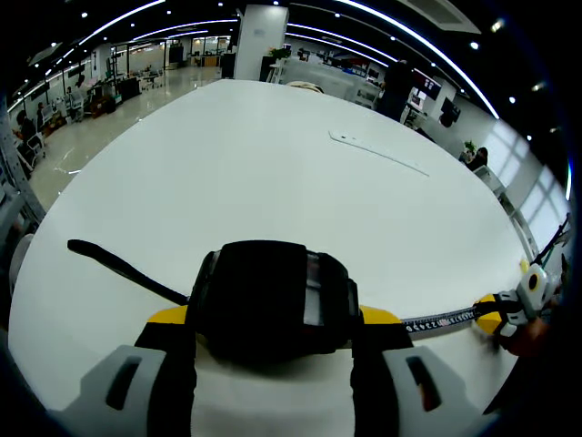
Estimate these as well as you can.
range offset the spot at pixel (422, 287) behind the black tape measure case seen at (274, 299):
10.2 cm
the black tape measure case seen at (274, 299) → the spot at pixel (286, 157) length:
24.5 cm
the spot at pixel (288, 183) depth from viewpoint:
23.4 cm
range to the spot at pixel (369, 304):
14.8 cm
